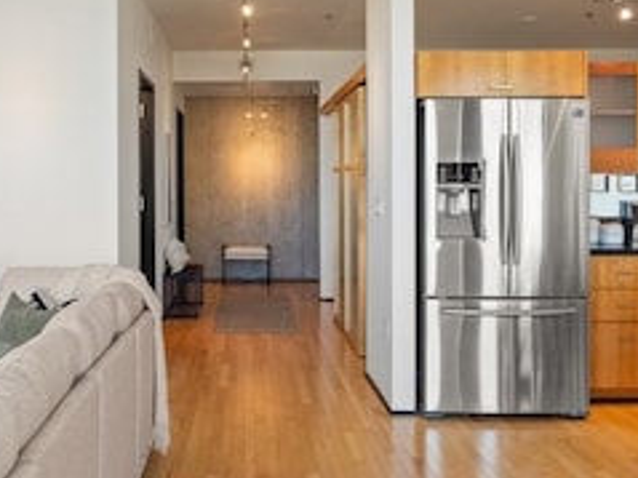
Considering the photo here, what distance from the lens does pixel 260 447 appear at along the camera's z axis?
412cm

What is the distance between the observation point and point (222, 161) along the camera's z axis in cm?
1083

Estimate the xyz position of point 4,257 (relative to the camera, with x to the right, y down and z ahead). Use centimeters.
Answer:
(-202, 12, 490)

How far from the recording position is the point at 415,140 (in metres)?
4.77

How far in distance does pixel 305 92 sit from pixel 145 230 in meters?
4.23

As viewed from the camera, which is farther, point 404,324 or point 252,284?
point 252,284

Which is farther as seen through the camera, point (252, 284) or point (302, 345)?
point (252, 284)

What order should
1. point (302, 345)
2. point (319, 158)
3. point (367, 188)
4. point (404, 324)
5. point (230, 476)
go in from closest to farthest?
point (230, 476)
point (404, 324)
point (367, 188)
point (302, 345)
point (319, 158)

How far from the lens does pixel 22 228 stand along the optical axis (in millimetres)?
4898

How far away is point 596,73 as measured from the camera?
5.58 m

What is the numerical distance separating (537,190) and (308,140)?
20.7 feet

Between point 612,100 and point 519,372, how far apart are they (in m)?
2.11

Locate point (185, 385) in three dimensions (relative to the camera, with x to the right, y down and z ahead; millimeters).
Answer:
(-924, 986, 5390)

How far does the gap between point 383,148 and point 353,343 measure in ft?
7.27

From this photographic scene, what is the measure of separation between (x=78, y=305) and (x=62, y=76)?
8.11 feet

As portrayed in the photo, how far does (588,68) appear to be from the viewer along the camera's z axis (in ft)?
16.9

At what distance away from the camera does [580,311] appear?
16.2 ft

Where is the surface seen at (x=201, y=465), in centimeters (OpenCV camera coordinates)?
(-57, 107, 381)

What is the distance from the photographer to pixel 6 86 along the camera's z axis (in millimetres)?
4838

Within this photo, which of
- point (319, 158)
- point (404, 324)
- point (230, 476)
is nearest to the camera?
point (230, 476)

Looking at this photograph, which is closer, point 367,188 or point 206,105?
point 367,188

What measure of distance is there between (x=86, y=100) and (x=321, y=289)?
16.7 feet

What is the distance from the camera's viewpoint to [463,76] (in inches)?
190
